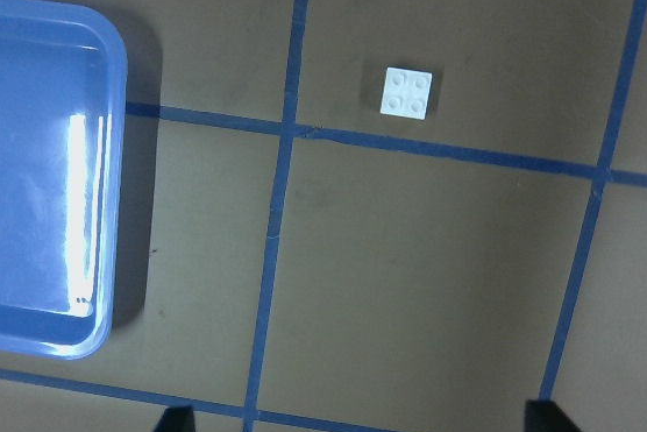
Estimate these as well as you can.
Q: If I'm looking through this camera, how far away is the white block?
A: 14.9 inches
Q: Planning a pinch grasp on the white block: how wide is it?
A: 1.2 inches
